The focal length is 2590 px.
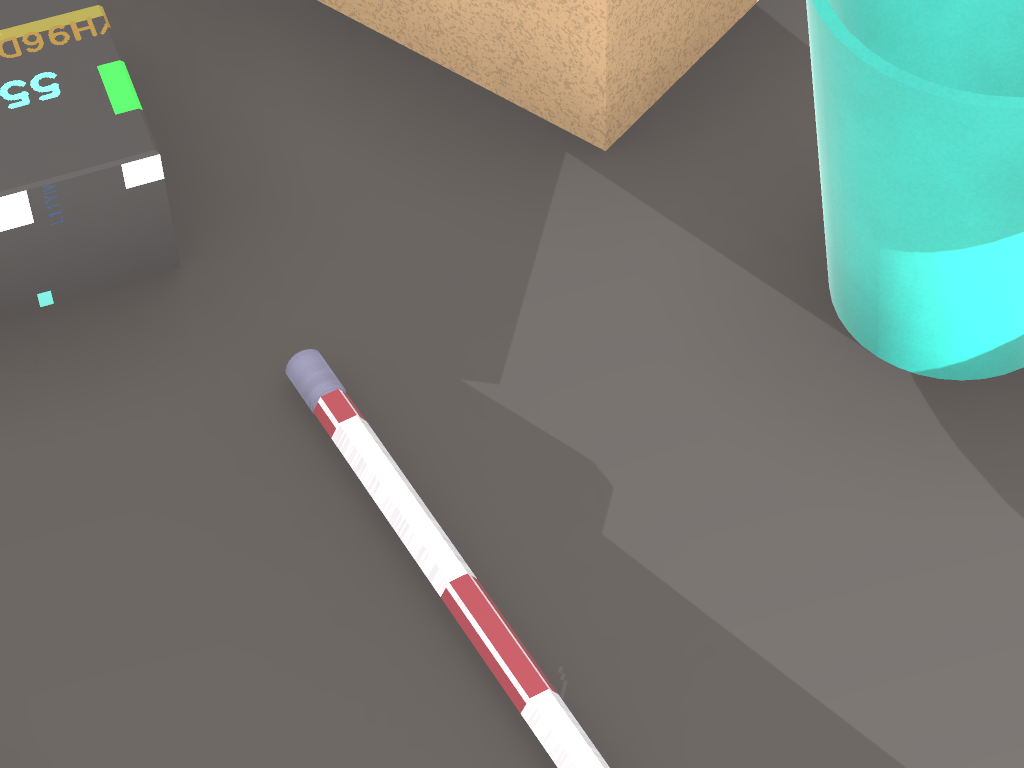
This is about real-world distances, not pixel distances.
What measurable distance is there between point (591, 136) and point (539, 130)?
1.3 cm

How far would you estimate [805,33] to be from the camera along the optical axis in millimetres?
616

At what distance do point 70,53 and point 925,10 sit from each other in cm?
18.4

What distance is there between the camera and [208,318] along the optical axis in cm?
56.4

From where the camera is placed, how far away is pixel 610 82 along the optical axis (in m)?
0.58

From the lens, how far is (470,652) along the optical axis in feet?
1.67

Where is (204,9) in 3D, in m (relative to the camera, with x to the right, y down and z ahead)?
(-0.074, -0.090, 0.626)

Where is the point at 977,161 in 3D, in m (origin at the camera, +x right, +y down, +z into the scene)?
(0.087, -0.042, 0.484)

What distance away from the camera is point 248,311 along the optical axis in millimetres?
565

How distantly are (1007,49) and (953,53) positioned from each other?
0.01 metres

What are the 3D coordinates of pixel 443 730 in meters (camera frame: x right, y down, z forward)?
(-0.013, 0.066, 0.496)

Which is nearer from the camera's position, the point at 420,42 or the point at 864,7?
the point at 864,7

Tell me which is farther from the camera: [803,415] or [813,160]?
[813,160]

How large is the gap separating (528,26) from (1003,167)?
0.444 feet

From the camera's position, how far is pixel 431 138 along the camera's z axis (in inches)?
23.50

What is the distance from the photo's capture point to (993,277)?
51.6cm

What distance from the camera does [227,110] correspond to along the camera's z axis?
604 millimetres

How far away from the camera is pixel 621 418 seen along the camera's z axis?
0.54 m

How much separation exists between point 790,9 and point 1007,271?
0.13 m

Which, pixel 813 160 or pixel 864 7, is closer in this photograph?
pixel 864 7

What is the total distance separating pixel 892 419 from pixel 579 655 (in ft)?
0.29
